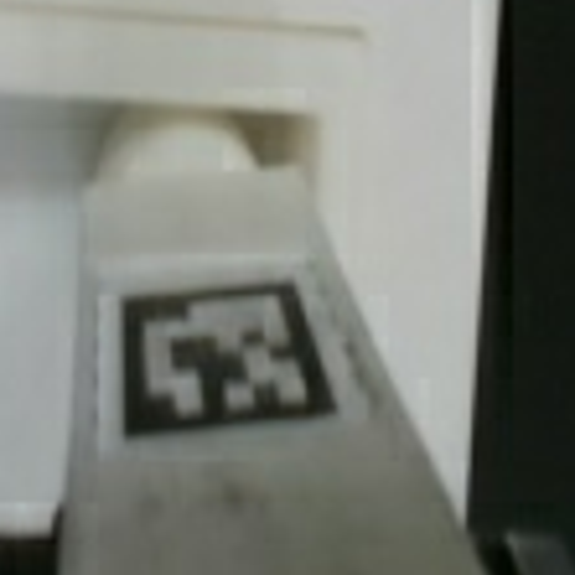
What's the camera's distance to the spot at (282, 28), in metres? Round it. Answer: 0.12 metres.
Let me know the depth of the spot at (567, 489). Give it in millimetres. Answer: 178 millimetres.
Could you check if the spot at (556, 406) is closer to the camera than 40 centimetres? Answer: Yes.
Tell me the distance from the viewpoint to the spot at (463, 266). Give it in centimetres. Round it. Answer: 13 centimetres.
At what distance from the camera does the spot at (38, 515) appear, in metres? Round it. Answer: 0.16 metres.
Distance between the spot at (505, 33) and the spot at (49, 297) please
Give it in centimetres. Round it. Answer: 9 centimetres.
